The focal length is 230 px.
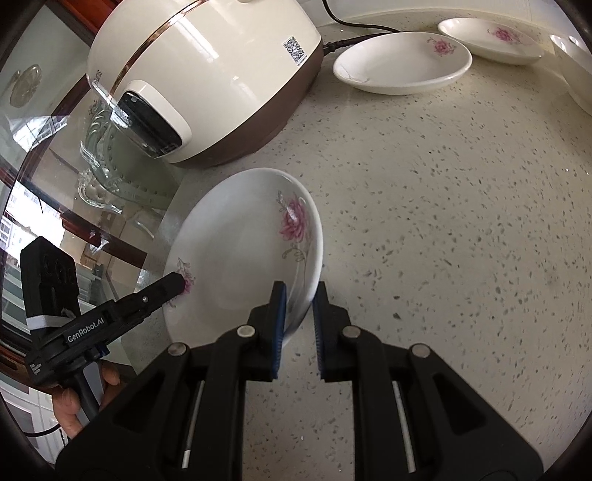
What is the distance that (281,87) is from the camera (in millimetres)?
168

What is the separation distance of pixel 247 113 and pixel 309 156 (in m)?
0.066

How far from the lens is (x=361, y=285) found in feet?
0.389

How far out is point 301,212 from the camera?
13.1 centimetres

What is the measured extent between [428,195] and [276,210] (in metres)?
0.098

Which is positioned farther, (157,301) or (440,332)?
(157,301)

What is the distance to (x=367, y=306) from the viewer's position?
112 millimetres

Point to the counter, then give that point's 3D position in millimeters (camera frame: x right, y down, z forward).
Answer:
(444, 222), at (82, -6, 103)

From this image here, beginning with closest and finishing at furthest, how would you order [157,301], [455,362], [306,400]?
[455,362]
[306,400]
[157,301]

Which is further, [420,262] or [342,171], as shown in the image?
[342,171]

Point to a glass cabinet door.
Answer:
[74,207]

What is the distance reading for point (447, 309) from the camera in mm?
86

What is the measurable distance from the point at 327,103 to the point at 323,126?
3.9 centimetres

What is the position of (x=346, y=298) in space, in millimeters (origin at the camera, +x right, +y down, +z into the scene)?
(30, 37, 122)

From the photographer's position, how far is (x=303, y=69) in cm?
17.7

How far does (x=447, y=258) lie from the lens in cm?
9.6

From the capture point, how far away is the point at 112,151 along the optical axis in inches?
17.15

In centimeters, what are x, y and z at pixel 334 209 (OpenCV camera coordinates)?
(2.7, -1.6, 14.6)

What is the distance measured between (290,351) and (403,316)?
0.073 m
